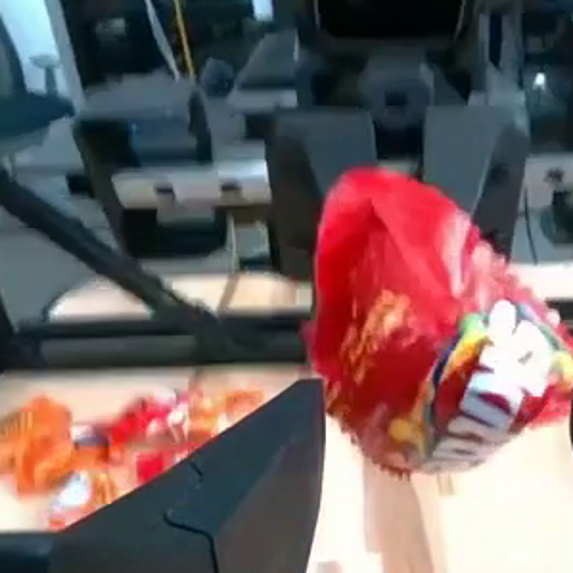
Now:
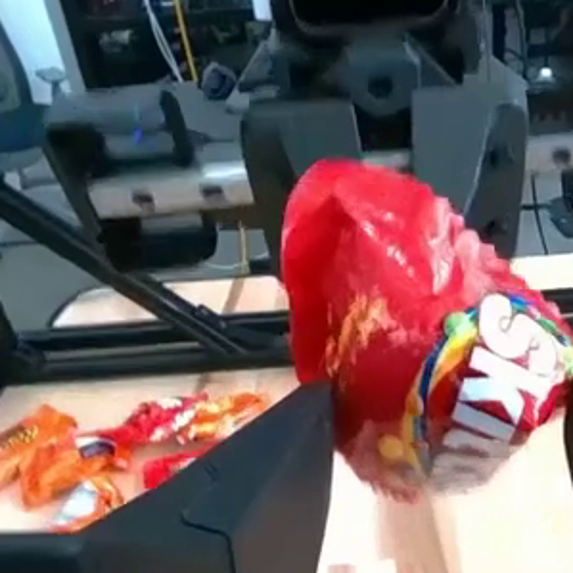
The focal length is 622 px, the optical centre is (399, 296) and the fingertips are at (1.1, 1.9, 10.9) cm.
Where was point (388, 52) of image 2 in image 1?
[404, 71]
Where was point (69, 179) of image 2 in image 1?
[96, 171]
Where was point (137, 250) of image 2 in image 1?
[150, 241]
